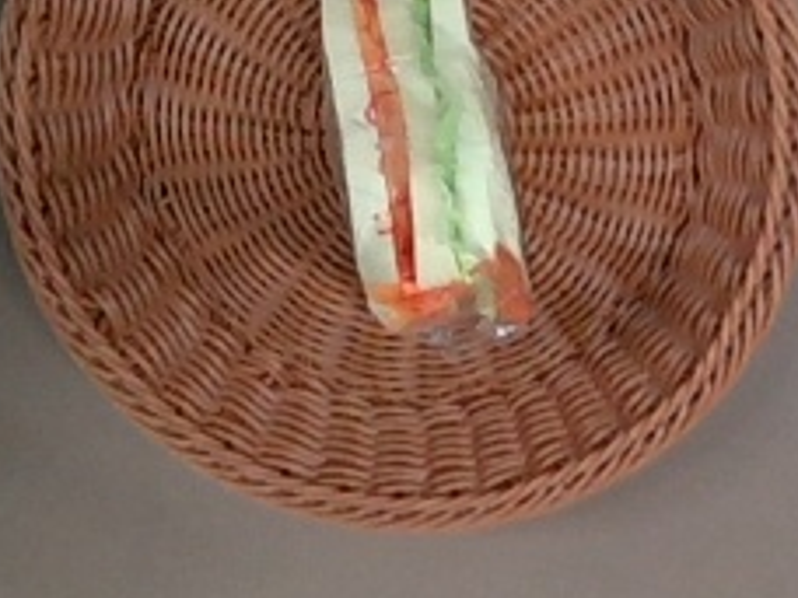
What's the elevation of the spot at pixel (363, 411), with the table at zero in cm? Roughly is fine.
2 cm.
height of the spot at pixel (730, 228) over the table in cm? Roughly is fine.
4 cm.
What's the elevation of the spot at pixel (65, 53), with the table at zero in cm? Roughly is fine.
4 cm.
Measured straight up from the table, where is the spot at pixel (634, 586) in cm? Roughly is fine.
0 cm.
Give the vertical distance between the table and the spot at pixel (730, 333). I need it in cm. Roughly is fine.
6 cm.
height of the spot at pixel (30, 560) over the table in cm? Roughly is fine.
0 cm.
